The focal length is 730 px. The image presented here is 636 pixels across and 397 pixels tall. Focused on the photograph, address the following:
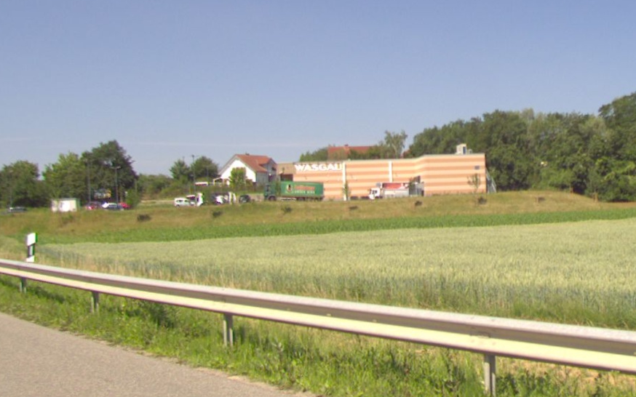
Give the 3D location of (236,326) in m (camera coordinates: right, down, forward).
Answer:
(-1.25, 1.98, 11.84)

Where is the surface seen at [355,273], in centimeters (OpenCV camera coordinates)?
(108, 199, 1992)

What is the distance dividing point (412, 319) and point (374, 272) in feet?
13.1

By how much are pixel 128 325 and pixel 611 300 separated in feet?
27.6

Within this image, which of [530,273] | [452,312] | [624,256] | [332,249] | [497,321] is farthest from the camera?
[332,249]

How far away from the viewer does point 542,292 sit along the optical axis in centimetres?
1439

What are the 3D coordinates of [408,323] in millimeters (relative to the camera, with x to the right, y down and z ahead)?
(1884, 2494, 14775)

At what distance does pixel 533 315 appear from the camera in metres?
13.8

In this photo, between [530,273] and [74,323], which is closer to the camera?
[74,323]

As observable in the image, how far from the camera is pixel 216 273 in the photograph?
25679mm

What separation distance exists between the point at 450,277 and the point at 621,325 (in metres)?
5.14

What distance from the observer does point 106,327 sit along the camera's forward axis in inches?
437

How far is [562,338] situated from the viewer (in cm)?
1224

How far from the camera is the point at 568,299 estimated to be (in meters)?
13.5

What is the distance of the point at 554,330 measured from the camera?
1289 centimetres

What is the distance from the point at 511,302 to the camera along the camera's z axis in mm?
15091

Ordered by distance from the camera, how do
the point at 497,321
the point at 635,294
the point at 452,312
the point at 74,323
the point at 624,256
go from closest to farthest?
the point at 74,323, the point at 635,294, the point at 497,321, the point at 452,312, the point at 624,256

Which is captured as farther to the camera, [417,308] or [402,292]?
[402,292]

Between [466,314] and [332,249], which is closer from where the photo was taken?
[466,314]

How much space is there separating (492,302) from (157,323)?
7.97 m

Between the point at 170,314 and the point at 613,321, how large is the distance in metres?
7.66

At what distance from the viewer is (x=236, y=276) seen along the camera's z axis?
2434cm

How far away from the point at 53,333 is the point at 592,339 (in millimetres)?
8485
